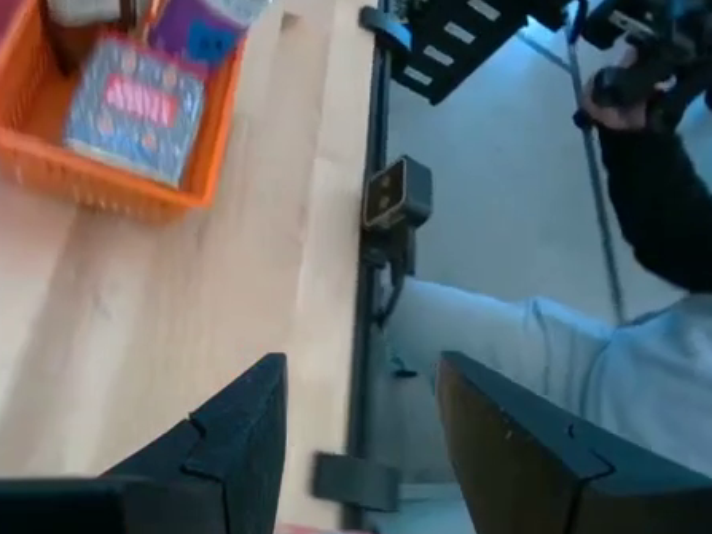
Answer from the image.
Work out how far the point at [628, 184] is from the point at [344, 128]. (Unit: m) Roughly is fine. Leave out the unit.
0.42
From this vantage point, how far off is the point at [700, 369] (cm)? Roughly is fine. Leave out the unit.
62
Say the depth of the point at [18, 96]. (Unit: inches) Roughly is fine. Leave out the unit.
10
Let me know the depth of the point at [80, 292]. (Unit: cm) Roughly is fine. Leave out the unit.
26
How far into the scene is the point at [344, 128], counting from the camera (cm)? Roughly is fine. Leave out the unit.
43
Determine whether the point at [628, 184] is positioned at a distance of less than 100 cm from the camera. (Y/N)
Y.
